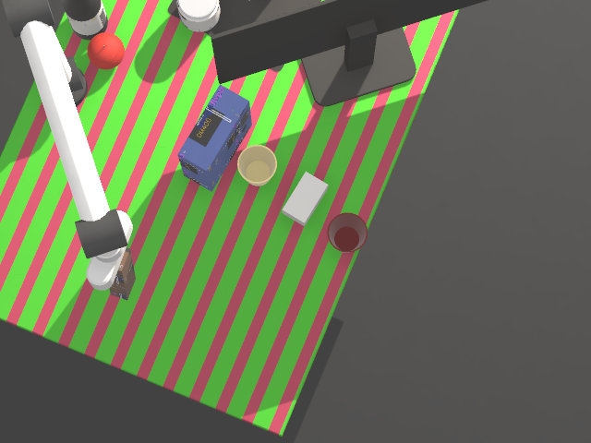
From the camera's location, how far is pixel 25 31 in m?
3.852

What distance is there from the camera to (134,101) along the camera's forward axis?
14.610ft

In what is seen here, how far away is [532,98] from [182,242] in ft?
3.973

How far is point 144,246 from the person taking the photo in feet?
14.445

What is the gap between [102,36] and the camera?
4.410 metres

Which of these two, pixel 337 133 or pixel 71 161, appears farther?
pixel 337 133

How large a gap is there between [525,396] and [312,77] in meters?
1.104

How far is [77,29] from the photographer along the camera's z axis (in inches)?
173.32

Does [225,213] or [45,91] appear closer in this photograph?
[45,91]

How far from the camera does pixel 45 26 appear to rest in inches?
151.97

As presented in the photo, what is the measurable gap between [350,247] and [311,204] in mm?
120

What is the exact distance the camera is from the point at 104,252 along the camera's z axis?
12.584 ft

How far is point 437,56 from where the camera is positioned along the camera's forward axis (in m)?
4.466

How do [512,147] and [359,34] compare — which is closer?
[359,34]

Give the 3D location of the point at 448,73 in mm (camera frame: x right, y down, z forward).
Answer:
(370, -359, 5257)

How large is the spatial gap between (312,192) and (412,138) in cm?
90.0

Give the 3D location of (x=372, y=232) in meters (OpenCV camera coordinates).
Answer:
(0.184, 0.025, 5.193)
